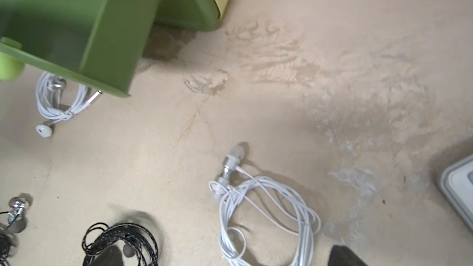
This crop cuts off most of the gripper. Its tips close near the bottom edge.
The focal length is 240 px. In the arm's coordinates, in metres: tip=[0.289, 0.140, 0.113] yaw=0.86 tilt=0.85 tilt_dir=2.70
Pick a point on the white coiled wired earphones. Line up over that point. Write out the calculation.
White coiled wired earphones: at (262, 231)
Spot straight below the gripper: (266, 241)
Error right in the picture ≈ -0.002 m
Error up in the picture ≈ 0.006 m
Picture right, in the arm's axes = (cos(yaw), sin(yaw)) = (cos(0.86), sin(0.86)) = (0.652, 0.758)
Picture up, in the arm's axes = (-sin(yaw), cos(yaw)) = (-0.758, 0.652)
Move = error right × picture right + error up × picture up = -0.002 × (0.652, 0.758) + 0.006 × (-0.758, 0.652) = (-0.006, 0.002) m
Target = tip + move = (0.289, 0.140) + (-0.006, 0.002) = (0.283, 0.142) m
Length of the move = √((-0.006)² + 0.002²) = 0.006 m
Lined up to begin with (within 0.02 m)? 0.006 < 0.02, so yes
